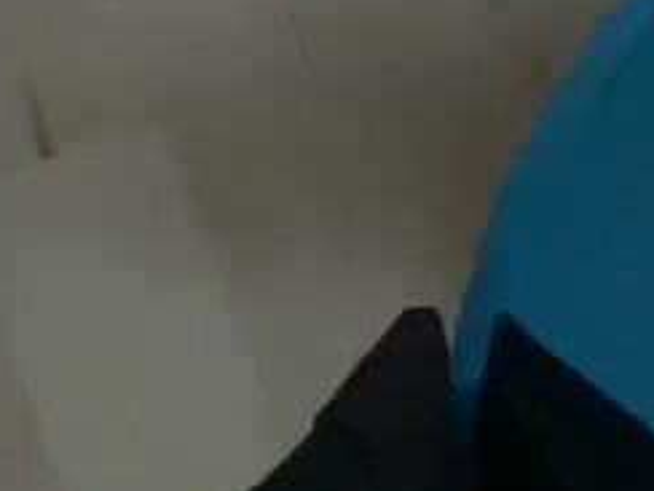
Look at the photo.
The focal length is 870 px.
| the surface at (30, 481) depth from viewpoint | 184 mm |
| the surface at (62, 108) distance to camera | 161 mm |
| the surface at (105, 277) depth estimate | 170 mm |
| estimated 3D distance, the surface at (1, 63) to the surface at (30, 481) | 85 mm |
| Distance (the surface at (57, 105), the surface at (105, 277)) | 34 mm |
